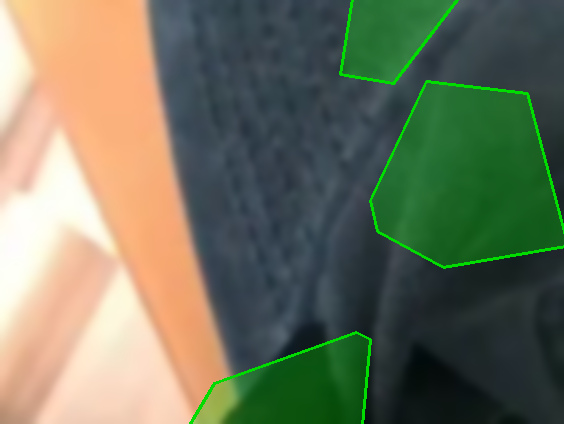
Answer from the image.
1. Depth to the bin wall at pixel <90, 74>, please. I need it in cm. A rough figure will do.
24 centimetres.
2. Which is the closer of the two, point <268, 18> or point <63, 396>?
Point <268, 18> is nearer the lens.
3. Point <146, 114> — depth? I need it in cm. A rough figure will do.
Somewhere near 24 centimetres.
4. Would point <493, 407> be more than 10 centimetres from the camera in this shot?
no
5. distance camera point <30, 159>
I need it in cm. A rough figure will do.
Somewhere near 25 centimetres.
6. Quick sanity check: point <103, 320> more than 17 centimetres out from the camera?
yes
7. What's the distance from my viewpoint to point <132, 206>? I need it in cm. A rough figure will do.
Roughly 25 centimetres from the viewpoint.
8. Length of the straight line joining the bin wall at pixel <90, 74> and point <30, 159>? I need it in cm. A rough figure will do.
Around 4 centimetres.
